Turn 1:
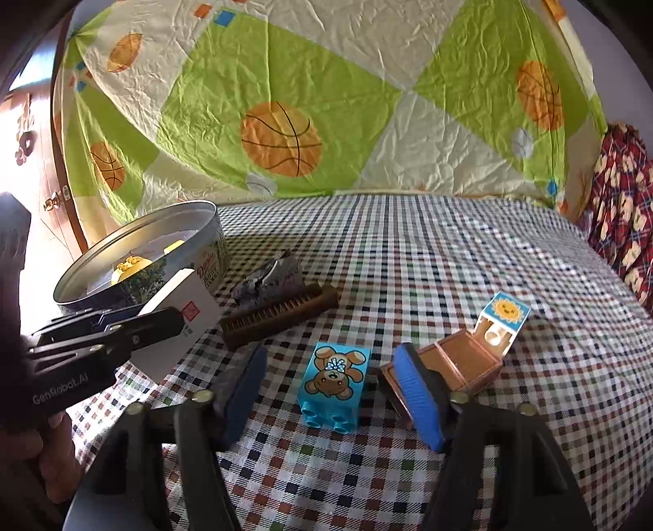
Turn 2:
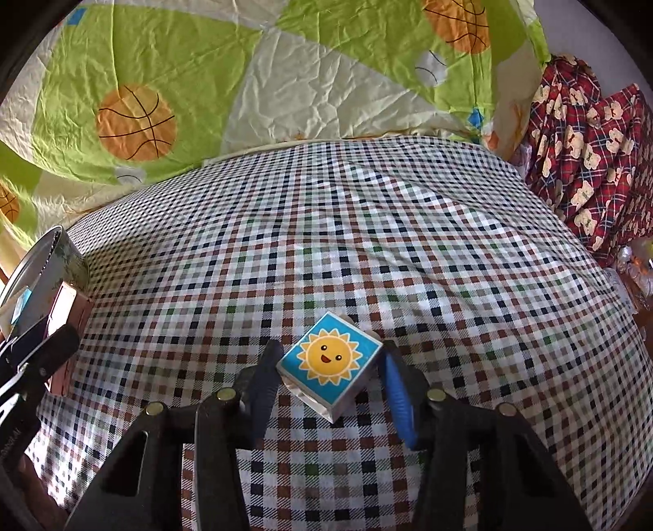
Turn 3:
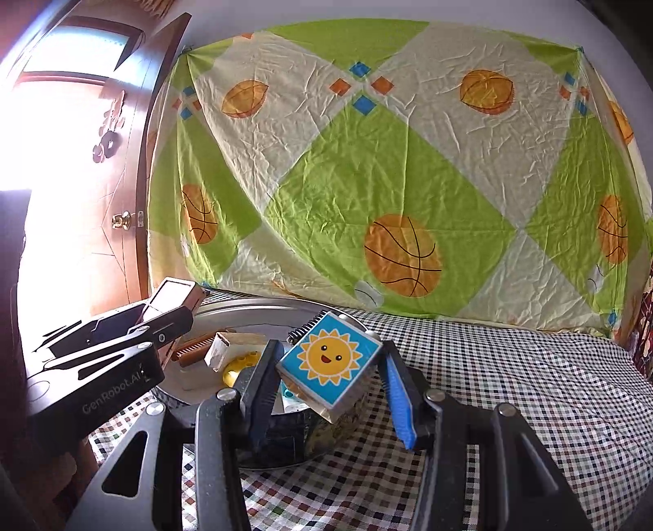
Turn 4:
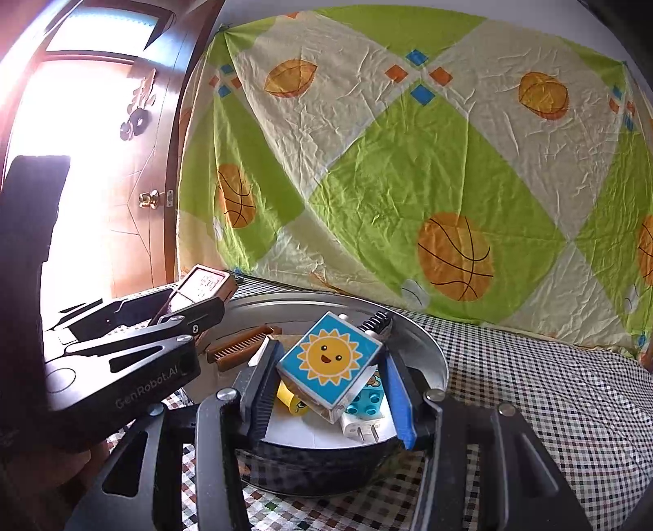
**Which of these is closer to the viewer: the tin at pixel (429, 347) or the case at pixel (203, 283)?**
The case.

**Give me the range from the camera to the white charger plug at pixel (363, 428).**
18.8 centimeters.

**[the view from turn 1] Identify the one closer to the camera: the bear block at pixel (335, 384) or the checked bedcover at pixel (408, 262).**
The bear block.

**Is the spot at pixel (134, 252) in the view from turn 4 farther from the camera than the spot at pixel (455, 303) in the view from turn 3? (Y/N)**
Y.

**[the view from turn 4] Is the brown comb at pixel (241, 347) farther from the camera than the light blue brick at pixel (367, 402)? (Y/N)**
Y.

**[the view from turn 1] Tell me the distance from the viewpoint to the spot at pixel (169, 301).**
13.9 centimeters.

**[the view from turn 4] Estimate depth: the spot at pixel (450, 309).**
45.7 centimeters.

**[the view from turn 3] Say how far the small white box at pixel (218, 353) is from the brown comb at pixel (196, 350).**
4.2 centimeters.

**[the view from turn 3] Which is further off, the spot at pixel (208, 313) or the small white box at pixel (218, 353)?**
The spot at pixel (208, 313).

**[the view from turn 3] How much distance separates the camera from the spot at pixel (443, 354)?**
36.4 centimeters.

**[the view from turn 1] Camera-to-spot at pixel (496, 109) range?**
31.5 centimeters.

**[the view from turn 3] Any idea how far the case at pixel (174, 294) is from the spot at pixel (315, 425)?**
14.6 centimeters.

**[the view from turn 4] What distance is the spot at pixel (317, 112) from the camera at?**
44.5 centimeters.

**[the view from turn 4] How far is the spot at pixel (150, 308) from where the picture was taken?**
15.2 centimeters.

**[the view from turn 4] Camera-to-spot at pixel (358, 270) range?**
52.4 centimeters.

